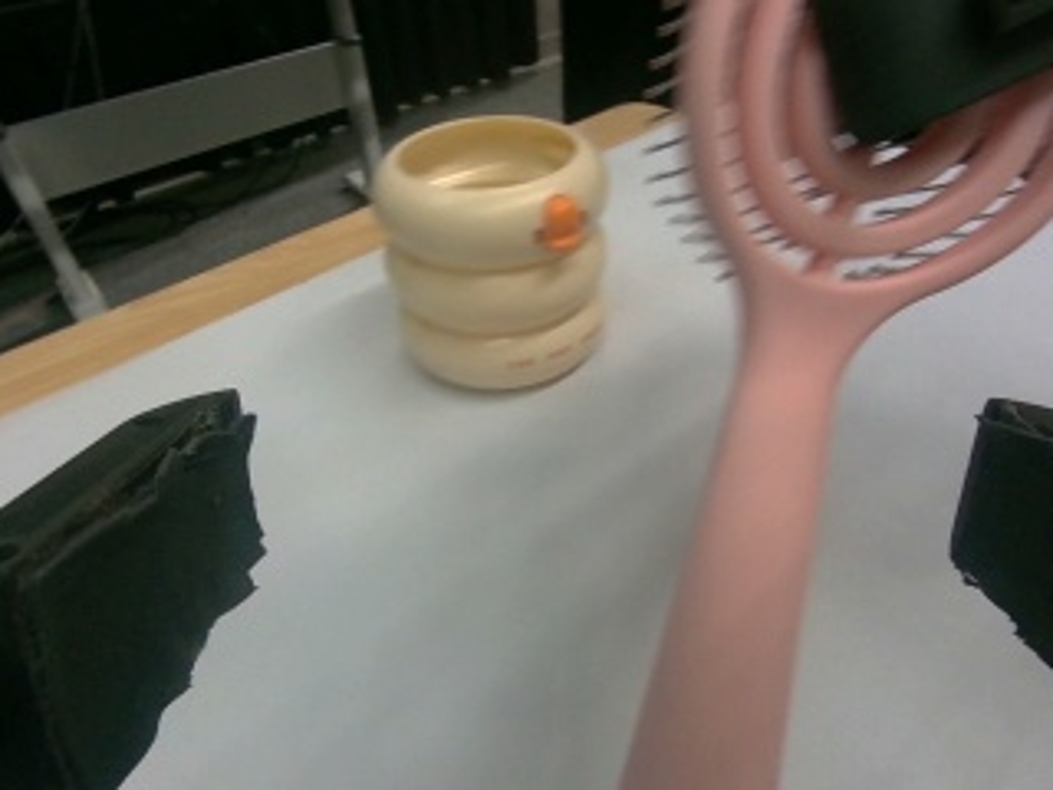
1. For a 0.055 m opening, is the cream ribbed container @ <485, 271> narrow enough? Yes or no?
no
2. What's the depth to the pink hairbrush @ <978, 189> in metres?
Maybe 0.12 m.
3. The cream ribbed container @ <485, 271> — depth in metres?
Its depth is about 0.29 m.
